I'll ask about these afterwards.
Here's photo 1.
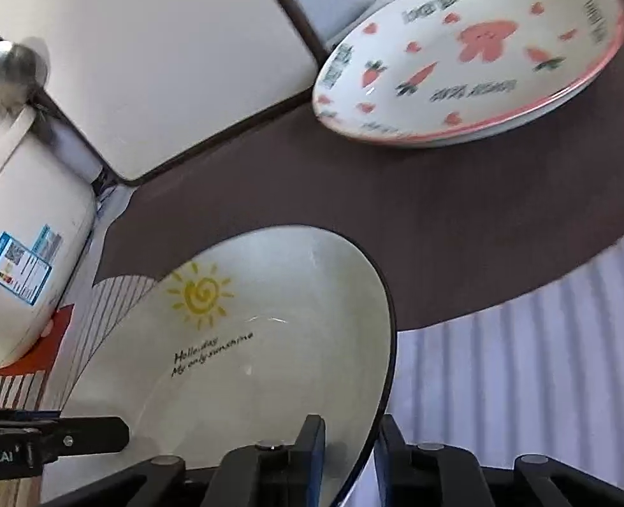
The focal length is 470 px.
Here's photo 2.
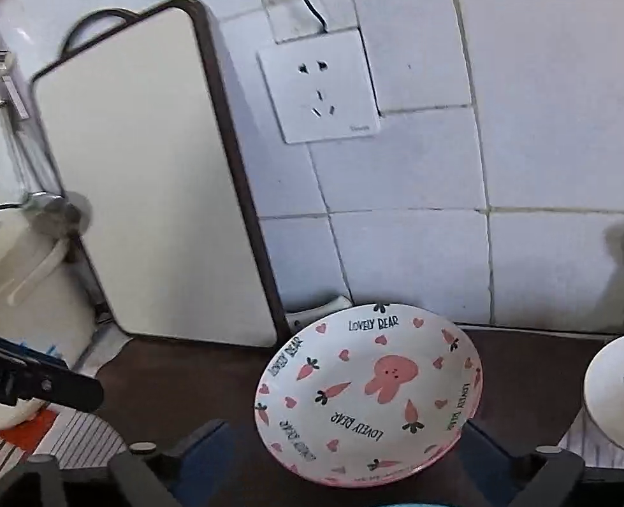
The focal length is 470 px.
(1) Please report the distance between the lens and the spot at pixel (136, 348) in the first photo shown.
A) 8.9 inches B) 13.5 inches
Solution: A)
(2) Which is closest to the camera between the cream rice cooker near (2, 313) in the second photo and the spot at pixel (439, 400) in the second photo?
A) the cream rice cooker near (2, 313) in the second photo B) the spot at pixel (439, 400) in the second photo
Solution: B)
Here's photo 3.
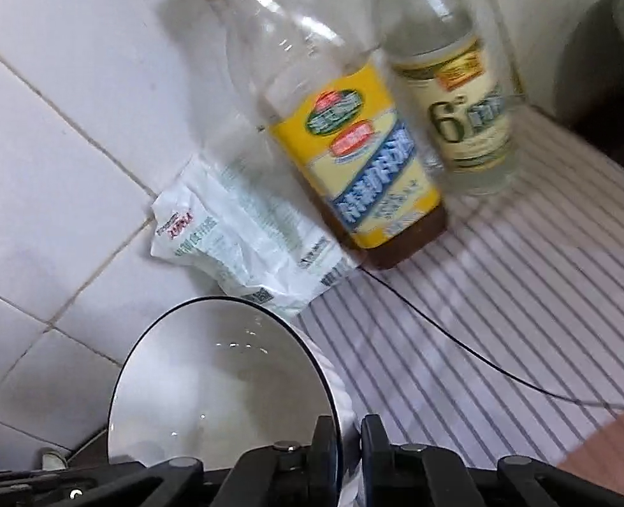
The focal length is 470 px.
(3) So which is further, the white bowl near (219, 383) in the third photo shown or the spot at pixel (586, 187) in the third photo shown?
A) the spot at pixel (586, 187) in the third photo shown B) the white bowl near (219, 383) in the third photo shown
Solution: A)
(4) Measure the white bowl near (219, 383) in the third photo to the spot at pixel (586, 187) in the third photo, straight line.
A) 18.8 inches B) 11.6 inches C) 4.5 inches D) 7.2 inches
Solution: B)
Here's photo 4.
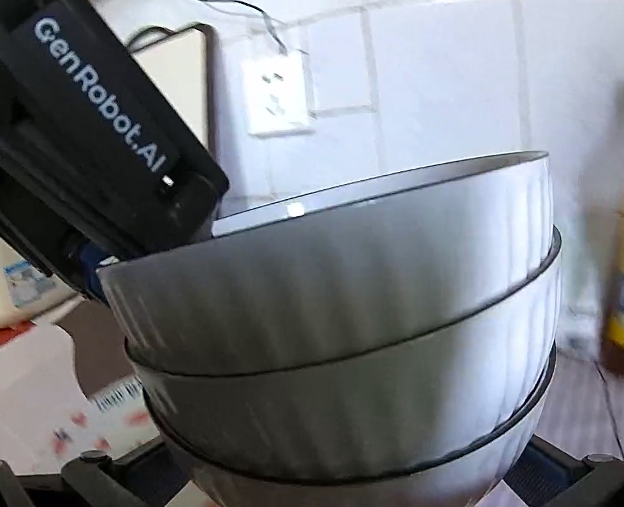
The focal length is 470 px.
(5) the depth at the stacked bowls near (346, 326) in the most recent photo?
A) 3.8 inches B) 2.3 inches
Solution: B)
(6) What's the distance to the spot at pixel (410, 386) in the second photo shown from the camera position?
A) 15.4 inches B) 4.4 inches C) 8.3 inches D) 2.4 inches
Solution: A)
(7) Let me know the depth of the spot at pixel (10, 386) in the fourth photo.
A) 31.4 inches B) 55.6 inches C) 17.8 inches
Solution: C)
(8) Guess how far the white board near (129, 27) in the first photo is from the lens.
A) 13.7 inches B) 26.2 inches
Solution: A)
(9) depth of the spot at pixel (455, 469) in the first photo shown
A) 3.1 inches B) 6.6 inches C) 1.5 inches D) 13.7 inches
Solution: A)
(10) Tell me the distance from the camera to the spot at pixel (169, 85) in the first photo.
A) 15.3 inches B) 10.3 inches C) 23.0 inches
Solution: A)
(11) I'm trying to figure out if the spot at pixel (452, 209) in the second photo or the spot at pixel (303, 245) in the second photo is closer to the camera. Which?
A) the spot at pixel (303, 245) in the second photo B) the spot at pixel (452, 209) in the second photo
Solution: B)
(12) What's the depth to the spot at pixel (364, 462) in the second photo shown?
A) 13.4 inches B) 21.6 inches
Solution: A)
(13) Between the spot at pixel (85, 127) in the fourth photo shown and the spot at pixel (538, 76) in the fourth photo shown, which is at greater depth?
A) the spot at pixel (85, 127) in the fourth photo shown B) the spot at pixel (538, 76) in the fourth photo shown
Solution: B)
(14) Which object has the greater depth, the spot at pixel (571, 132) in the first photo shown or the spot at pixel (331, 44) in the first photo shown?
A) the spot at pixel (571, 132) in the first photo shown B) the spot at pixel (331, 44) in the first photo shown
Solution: B)
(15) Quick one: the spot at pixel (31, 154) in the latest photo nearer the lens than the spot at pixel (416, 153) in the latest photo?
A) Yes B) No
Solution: A)
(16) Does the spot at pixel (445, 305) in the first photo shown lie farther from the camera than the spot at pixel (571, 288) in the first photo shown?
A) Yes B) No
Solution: A)
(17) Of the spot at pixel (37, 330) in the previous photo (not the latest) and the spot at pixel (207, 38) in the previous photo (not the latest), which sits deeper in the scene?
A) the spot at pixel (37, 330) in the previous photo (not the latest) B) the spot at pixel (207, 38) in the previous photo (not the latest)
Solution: A)
